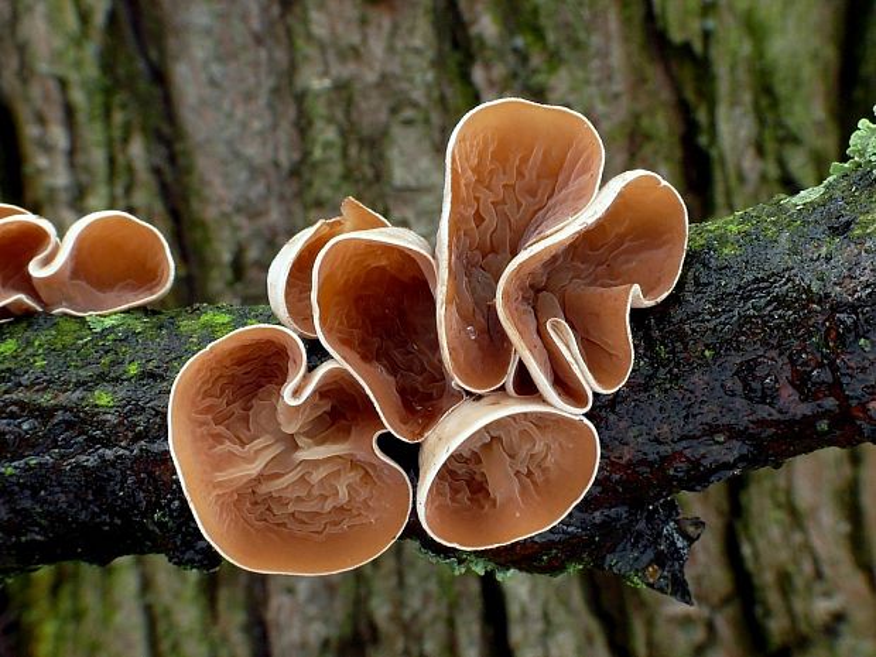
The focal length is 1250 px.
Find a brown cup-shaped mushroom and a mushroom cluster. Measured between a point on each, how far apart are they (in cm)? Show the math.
Brown cup-shaped mushroom: at (502, 218), depth ≈ 6.4 cm
Mushroom cluster: at (431, 358), depth ≈ 6.5 cm
Offset across the image ≈ 0.8 cm
Depth offset = 6.5 - 6.4 = 0.1 cm
Total distance = √(offset across the image² + depth offset²) = √(0.8² + 0.1²) = 0.8 cm
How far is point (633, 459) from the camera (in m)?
0.063
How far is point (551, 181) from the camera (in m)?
0.064
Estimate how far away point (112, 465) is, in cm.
6.6
